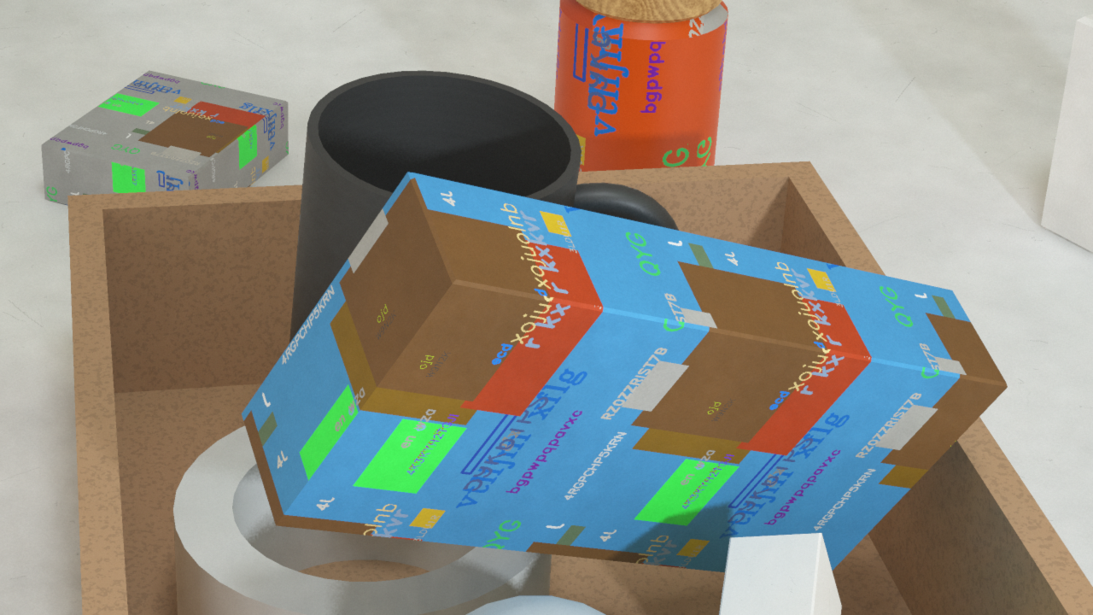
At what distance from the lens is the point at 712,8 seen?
0.879 m

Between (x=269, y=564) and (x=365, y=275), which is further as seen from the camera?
(x=269, y=564)

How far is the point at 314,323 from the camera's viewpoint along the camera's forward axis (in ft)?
1.803

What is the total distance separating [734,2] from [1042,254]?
0.913 feet

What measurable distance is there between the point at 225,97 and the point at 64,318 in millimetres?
151

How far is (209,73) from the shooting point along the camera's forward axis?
3.398 feet

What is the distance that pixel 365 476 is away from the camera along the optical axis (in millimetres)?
547

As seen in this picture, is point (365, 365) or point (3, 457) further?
point (3, 457)

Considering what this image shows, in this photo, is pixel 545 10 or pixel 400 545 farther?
pixel 545 10

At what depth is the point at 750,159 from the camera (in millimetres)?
984

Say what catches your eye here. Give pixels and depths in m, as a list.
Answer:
- box (166,140): 0.914 m

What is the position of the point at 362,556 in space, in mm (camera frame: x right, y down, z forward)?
(-58, 78, 712)

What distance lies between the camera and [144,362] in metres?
0.787

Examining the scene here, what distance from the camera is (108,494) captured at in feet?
2.010

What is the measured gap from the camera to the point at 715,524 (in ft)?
2.016

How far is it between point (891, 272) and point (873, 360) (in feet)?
1.066

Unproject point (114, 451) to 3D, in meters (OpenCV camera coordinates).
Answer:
(-0.120, 0.040, 0.631)

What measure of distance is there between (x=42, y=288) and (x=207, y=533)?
0.248 metres
